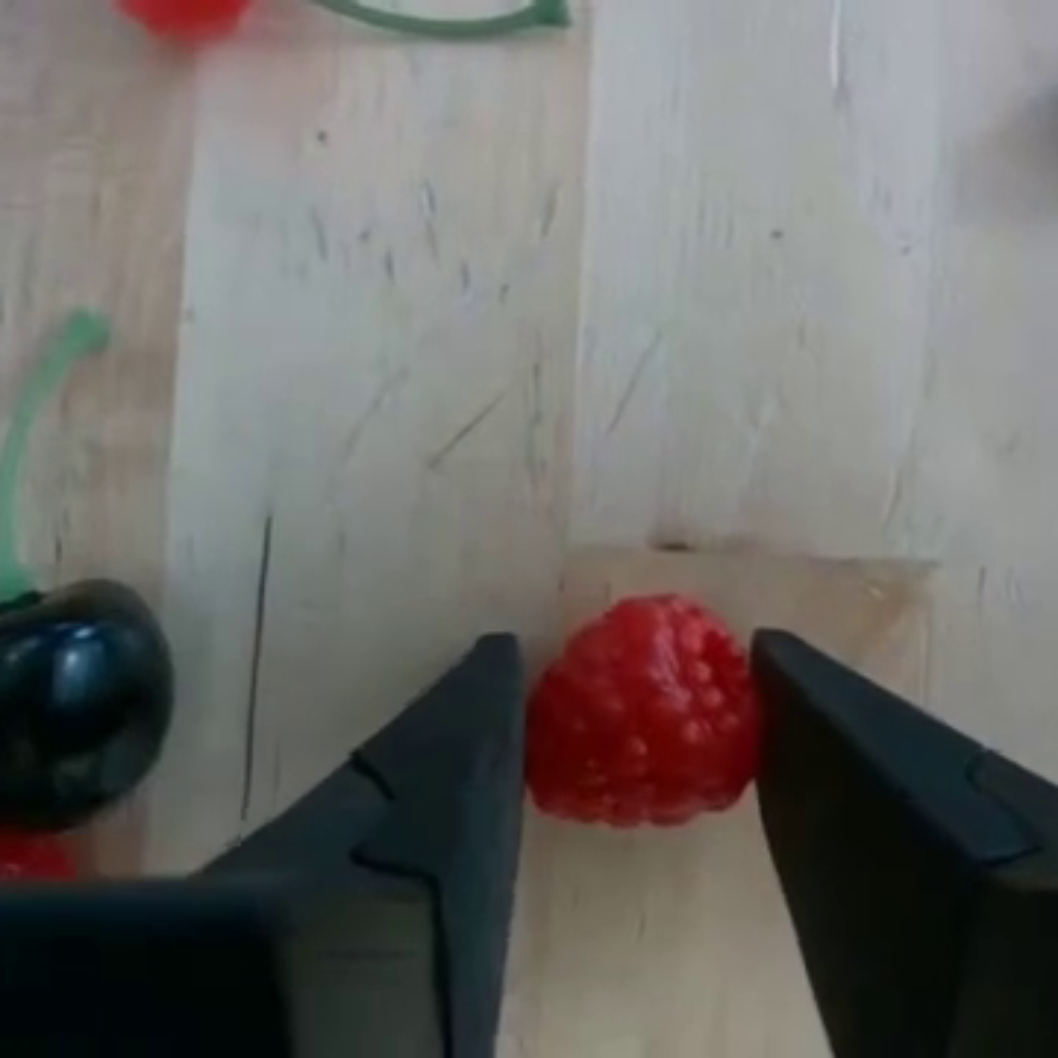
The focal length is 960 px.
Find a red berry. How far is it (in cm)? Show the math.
Pixel: (645, 724)
Edges: (645, 598), (645, 821)
Size in pixels = 821 - 598 = 223 px
True size: about 2.3 cm
Depth = focal length * true size / size in pixels = 960 * 2.3 / 223 = 9.9 cm
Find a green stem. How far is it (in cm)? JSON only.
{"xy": [83, 336], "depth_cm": 10.9}
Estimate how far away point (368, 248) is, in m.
0.11
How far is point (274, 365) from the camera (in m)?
0.11
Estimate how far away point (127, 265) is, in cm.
10.9
